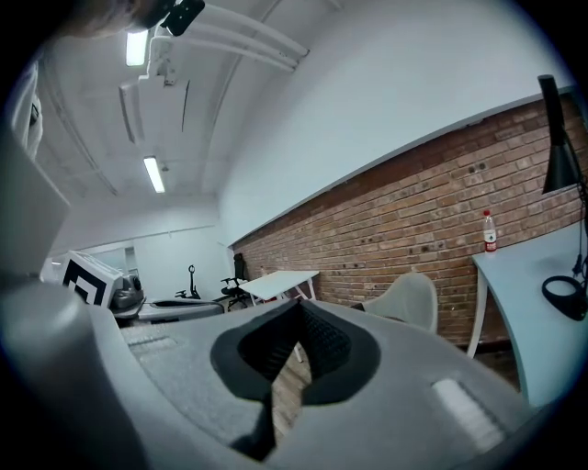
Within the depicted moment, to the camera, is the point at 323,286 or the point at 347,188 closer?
the point at 347,188

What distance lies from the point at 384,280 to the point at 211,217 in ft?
13.242

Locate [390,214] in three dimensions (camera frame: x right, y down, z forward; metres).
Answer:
(0.602, -0.107, 0.781)

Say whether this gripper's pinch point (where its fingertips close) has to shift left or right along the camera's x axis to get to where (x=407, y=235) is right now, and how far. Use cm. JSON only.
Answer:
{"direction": "right", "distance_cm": 69.0}

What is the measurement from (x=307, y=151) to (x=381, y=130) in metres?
0.582

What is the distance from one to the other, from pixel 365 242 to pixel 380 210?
255 mm

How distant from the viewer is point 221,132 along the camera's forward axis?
183.4cm

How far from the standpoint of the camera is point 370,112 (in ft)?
2.003

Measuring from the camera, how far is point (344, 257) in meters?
1.097

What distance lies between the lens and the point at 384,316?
0.652m

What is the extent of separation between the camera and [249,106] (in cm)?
153.8

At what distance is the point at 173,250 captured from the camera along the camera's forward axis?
278.2 centimetres

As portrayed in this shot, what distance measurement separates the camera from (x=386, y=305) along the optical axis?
0.645 metres

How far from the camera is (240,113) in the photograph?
1598 millimetres

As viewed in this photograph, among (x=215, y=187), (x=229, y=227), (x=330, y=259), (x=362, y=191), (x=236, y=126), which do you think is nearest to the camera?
(x=362, y=191)

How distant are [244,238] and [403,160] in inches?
108.19

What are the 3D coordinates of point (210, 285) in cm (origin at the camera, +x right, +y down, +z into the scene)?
(-219.9, 141.9, 313.5)

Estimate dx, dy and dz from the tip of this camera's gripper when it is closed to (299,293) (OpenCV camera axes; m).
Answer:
(0.044, 0.528, 1.128)

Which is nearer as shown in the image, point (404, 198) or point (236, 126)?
point (404, 198)

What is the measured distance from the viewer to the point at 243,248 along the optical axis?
2.950 meters

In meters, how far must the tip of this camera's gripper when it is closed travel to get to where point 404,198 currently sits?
0.925

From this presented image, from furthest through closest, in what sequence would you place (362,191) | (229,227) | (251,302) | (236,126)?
(229,227) → (251,302) → (236,126) → (362,191)

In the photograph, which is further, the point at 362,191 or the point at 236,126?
the point at 236,126

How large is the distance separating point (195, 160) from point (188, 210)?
152.7cm

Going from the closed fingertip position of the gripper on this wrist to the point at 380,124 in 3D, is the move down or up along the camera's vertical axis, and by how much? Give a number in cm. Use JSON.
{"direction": "up", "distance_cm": 65.3}

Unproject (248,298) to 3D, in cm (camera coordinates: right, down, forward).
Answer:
(-108.8, 155.5, 291.7)

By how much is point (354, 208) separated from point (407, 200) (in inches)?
14.48
